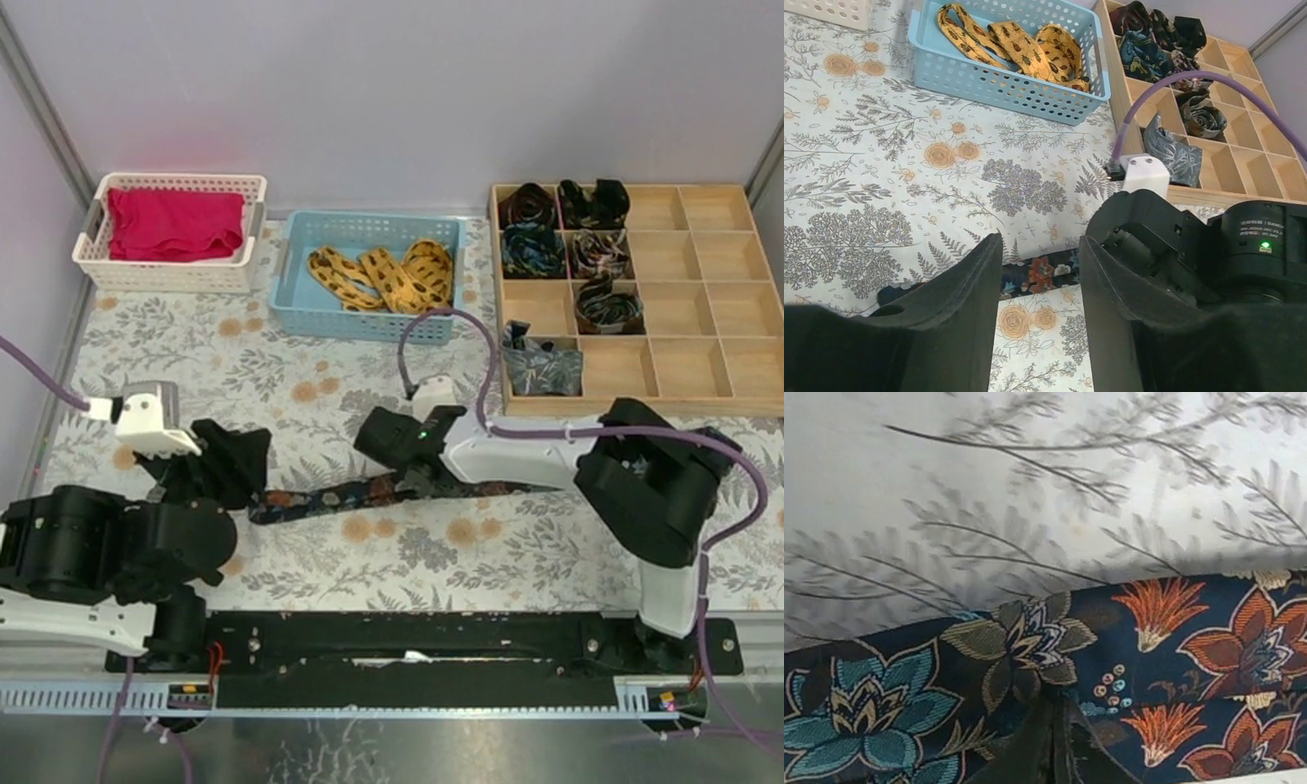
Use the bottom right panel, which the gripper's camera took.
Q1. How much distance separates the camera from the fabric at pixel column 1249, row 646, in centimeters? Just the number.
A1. 14.9

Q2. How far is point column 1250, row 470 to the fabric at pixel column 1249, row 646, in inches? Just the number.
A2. 1.7

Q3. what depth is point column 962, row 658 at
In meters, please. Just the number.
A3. 0.135

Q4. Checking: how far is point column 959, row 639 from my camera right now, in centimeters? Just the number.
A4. 13.5

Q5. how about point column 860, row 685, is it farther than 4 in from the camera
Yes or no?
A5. Yes

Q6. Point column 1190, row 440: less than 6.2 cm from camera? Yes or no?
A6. No

